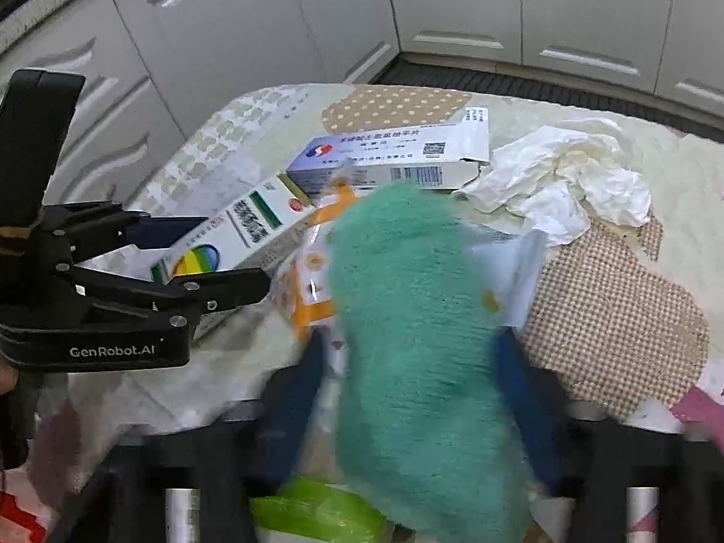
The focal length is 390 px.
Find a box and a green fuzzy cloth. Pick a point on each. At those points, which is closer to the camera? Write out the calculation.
Box: pixel (263, 224), depth ≈ 20.3 cm
Green fuzzy cloth: pixel (430, 448), depth ≈ 9.4 cm
Compare the depths: 9.4 < 20.3
Answer: green fuzzy cloth
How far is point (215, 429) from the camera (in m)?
0.072
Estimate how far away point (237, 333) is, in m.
0.195
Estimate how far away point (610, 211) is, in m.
0.188
